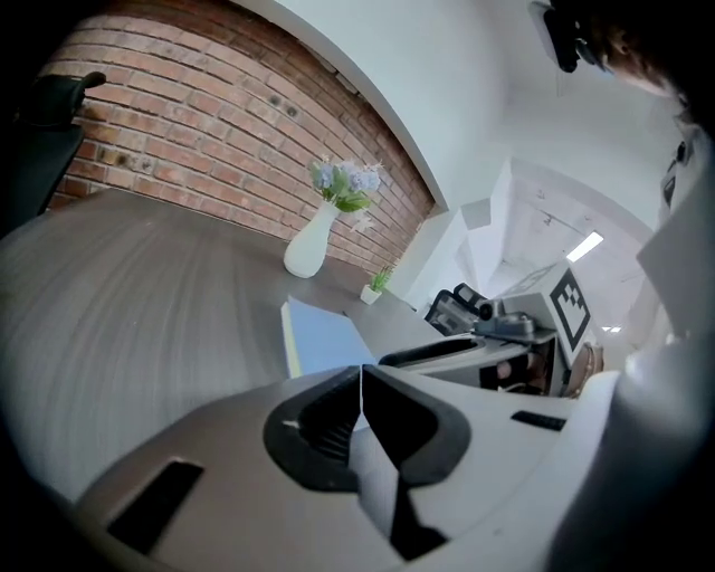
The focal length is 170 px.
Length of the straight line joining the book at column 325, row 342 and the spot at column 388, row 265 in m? 1.035
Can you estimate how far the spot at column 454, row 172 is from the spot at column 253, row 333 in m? 1.305
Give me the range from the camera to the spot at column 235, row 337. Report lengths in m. 0.172
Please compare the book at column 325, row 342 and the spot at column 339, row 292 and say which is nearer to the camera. book at column 325, row 342
